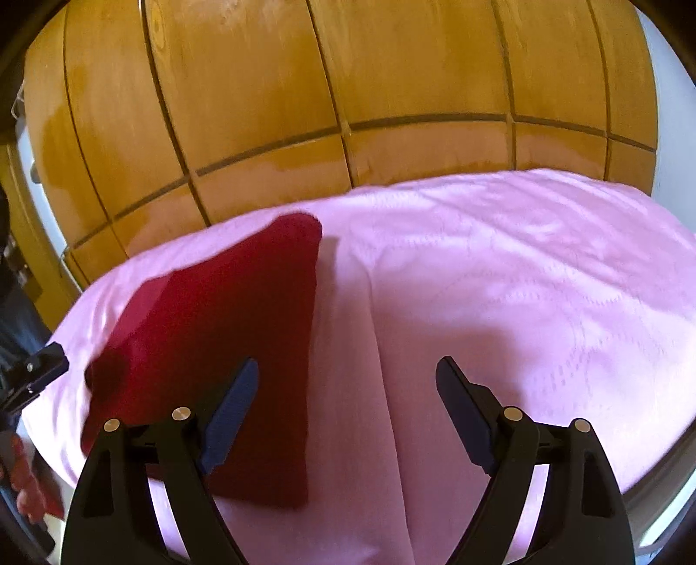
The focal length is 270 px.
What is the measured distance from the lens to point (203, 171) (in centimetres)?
53.3

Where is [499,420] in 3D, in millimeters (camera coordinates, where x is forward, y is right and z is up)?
(68, 49, -42)

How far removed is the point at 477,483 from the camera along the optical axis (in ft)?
0.386

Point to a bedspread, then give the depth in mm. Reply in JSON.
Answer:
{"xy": [379, 348], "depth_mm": 215}

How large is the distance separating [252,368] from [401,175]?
1.833 ft

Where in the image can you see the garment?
[226, 339]

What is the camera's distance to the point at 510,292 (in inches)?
9.22

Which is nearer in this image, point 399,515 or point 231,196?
point 399,515

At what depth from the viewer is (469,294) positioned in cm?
24.4

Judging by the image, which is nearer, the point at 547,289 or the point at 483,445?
the point at 483,445

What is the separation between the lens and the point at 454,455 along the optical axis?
0.137 metres

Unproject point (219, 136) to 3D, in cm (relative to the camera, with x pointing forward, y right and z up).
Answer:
(48.3, -28.6, 34.3)

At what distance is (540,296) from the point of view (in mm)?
221

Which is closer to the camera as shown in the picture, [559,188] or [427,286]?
[427,286]

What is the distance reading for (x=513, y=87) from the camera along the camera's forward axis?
394mm

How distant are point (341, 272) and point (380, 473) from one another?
0.698 feet

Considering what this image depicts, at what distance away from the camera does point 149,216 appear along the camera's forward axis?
1.933 ft

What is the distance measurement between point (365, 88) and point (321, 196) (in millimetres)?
270

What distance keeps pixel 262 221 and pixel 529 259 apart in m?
0.466
